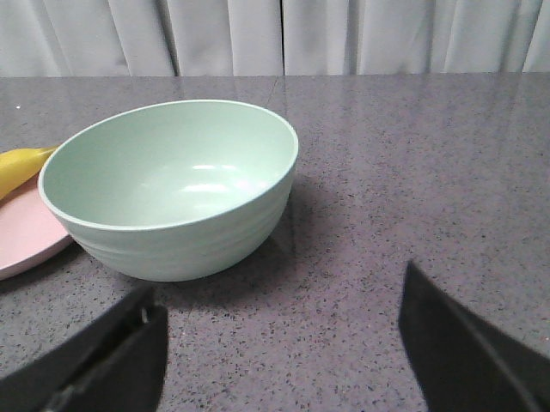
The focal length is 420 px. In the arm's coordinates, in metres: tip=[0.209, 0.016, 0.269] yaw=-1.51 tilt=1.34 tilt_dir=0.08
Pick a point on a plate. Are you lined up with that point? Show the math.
Plate: pixel (33, 235)
Spot straight below the gripper: below the image
Error right in the image ≈ -0.245 m
Error up in the image ≈ 0.237 m
Image right, in the arm's axes = (cos(yaw), sin(yaw)) = (cos(-1.51), sin(-1.51)) = (0.061, -0.998)
Image up, in the arm's axes = (-sin(yaw), cos(yaw)) = (0.998, 0.061)
Move = error right × image right + error up × image up = -0.245 × (0.061, -0.998) + 0.237 × (0.998, 0.061) = (0.222, 0.259) m
Target = tip + move = (0.209, 0.016) + (0.222, 0.259) = (0.431, 0.275) m
Length of the move = √(0.222² + 0.259²) = 0.341 m
Lined up (within 0.02 m)? 0.341 ≥ 0.02, so no
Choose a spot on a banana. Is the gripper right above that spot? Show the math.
Banana: pixel (20, 163)
Spot straight below the gripper: below the image
Error right in the image ≈ -0.283 m
Error up in the image ≈ 0.318 m
Image right, in the arm's axes = (cos(yaw), sin(yaw)) = (cos(-1.51), sin(-1.51)) = (0.061, -0.998)
Image up, in the arm's axes = (-sin(yaw), cos(yaw)) = (0.998, 0.061)
Move = error right × image right + error up × image up = -0.283 × (0.061, -0.998) + 0.318 × (0.998, 0.061) = (0.300, 0.302) m
Target = tip + move = (0.209, 0.016) + (0.300, 0.302) = (0.509, 0.318) m
Length of the move = √(0.300² + 0.302²) = 0.426 m
Lined up (within 0.02 m)? 0.426 ≥ 0.02, so no
